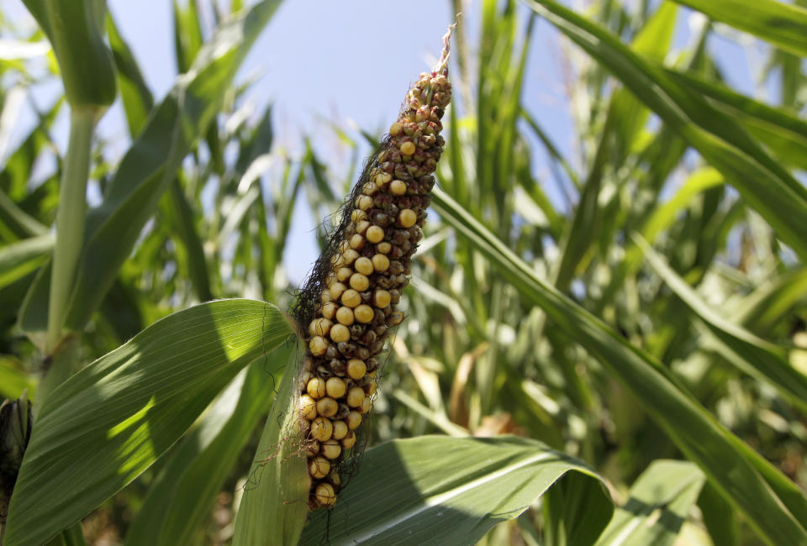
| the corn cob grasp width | 31 mm |
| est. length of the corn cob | 180 mm |
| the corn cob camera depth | 246 mm |
